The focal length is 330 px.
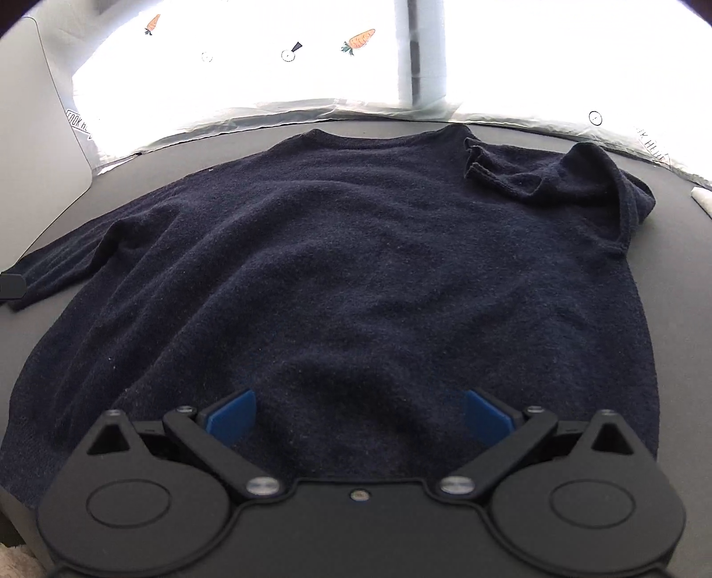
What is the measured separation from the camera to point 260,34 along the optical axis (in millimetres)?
428

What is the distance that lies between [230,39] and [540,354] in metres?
0.701

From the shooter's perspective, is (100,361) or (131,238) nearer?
(100,361)

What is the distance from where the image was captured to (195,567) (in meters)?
0.033

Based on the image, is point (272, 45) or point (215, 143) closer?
point (272, 45)

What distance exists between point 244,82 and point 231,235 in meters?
0.489

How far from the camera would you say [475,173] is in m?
0.297

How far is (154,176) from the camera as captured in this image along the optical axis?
0.478 m

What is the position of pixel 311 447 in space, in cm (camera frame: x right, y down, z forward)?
(-2.6, 7.0, 15.5)

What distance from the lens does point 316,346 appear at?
0.198 metres

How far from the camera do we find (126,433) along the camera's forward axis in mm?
66

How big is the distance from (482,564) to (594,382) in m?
0.166

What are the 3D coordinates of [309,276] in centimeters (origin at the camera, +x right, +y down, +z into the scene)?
(-3.9, -2.2, 23.5)

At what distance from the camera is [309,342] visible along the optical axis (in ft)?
0.659

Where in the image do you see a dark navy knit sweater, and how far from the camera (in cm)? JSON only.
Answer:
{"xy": [365, 267], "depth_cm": 23.9}

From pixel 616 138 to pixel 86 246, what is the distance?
0.861 metres

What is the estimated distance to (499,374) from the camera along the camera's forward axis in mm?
168

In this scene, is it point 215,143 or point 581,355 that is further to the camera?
point 215,143
